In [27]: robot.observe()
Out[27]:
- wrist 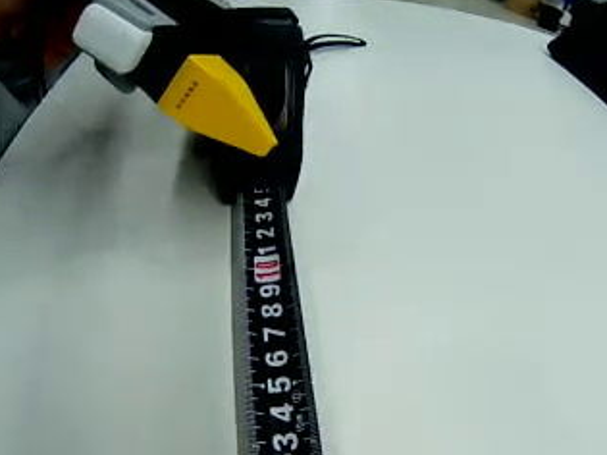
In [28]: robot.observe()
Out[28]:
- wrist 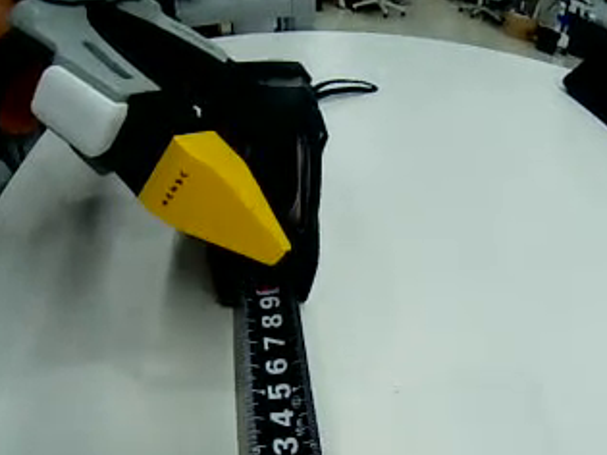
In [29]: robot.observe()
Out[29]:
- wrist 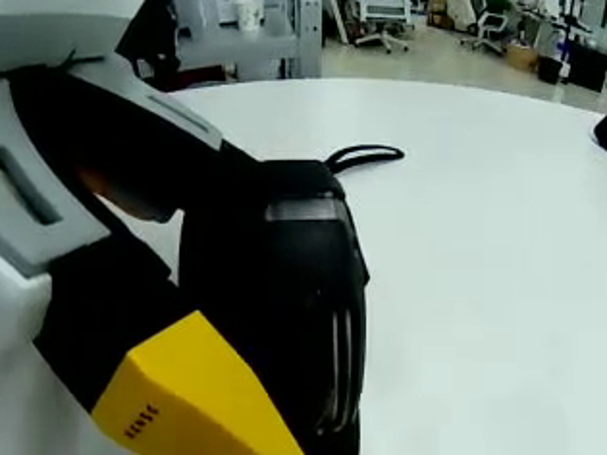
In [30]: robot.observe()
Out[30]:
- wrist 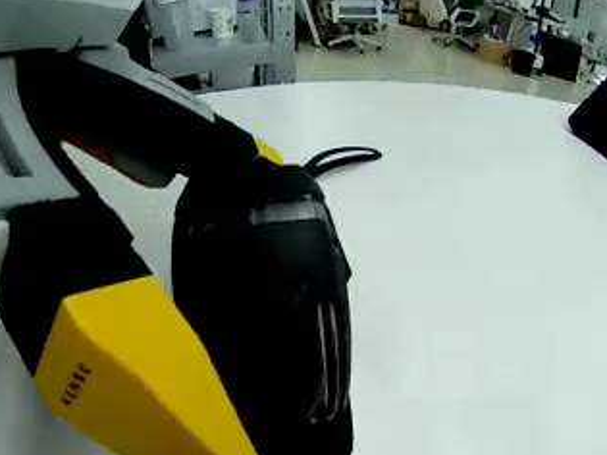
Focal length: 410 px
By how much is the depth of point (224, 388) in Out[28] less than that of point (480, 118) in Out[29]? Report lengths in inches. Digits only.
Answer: 9.5
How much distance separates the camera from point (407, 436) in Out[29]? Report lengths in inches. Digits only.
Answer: 5.1
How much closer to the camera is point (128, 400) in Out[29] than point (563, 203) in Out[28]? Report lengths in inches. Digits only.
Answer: 7.0
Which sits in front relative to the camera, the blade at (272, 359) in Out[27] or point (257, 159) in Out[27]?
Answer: blade at (272, 359) in Out[27]
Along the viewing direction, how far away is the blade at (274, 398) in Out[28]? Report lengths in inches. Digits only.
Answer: 4.9
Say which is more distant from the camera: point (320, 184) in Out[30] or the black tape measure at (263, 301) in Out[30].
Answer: point (320, 184) in Out[30]
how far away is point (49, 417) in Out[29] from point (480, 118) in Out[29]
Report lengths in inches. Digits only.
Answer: 16.8
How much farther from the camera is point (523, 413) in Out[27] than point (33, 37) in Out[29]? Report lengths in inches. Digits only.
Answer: 2.1
